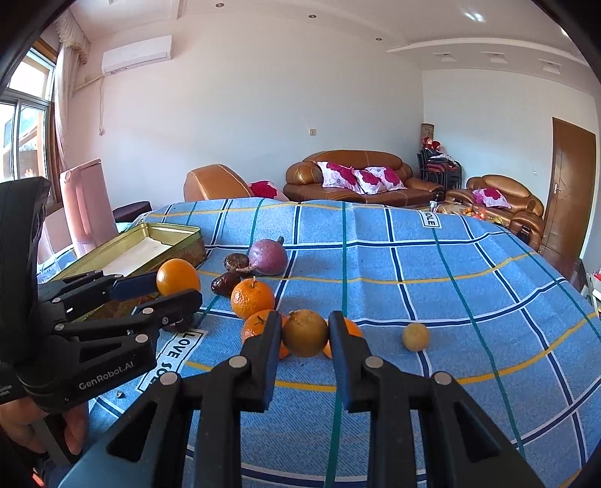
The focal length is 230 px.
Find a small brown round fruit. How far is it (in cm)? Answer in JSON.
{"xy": [305, 334], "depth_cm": 10.7}
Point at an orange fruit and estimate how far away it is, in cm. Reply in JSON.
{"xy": [251, 295], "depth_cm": 22.4}
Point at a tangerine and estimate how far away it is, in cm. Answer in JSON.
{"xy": [176, 275], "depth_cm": 15.3}
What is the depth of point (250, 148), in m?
2.379
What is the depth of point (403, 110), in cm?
311.9
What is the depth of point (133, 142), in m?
1.693
